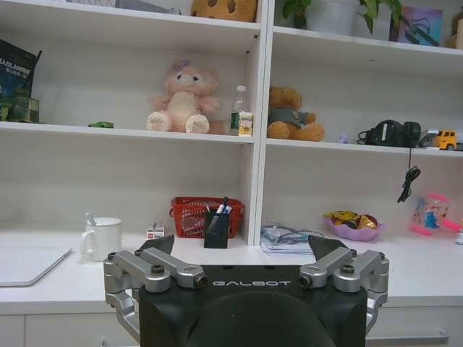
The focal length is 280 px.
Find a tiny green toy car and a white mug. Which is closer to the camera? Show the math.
Tiny green toy car: at (102, 125), depth ~ 88.1 cm
White mug: at (102, 237), depth ~ 71.0 cm
Compare the depths: 71.0 < 88.1
Closer to the camera: white mug
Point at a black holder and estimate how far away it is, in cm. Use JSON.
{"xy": [215, 226], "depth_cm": 86.1}
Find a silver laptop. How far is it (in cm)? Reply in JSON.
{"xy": [29, 264], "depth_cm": 65.0}
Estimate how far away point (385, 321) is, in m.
0.642
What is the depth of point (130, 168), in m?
1.076
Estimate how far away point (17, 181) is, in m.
1.031
